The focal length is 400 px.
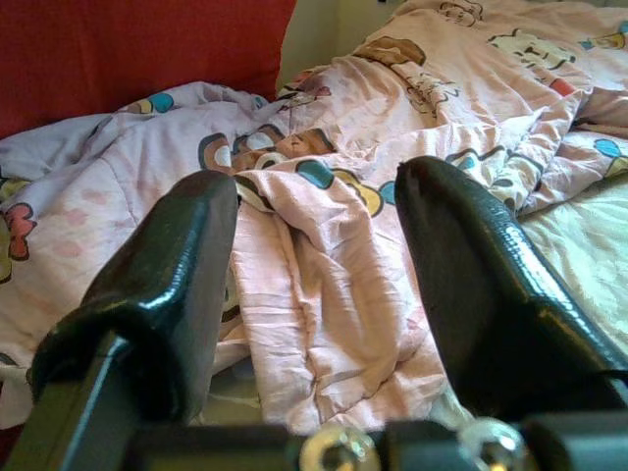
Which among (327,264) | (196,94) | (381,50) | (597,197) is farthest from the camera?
(381,50)

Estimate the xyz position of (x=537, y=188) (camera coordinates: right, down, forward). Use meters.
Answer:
(0.292, -0.056, 0.503)

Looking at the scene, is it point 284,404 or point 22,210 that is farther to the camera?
point 22,210

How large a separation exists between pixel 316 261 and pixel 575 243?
334mm

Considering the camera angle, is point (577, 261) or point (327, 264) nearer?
point (327, 264)

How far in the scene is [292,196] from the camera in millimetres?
384

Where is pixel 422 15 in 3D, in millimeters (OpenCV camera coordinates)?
(295, -571, 1027)

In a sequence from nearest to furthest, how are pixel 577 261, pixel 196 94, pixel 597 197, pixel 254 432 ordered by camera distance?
pixel 254 432, pixel 577 261, pixel 597 197, pixel 196 94

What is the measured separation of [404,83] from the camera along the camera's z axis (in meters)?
0.731

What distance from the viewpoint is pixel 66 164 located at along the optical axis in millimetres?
446

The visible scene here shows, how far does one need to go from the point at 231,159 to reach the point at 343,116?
8.04 inches

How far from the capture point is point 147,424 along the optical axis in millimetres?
68

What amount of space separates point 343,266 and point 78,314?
314 mm

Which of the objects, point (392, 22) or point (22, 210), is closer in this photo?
point (22, 210)

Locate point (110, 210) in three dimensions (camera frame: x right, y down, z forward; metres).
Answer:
(-0.197, -0.022, 0.388)

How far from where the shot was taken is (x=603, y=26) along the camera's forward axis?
3.089 ft

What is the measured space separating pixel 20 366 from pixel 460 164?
19.86 inches

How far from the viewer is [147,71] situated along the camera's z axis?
0.543m

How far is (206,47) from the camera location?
0.596 meters

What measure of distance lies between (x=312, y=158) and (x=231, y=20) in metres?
0.311

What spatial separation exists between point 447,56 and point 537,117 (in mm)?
333

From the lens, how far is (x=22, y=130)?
1.529 ft

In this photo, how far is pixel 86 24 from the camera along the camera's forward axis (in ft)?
1.418
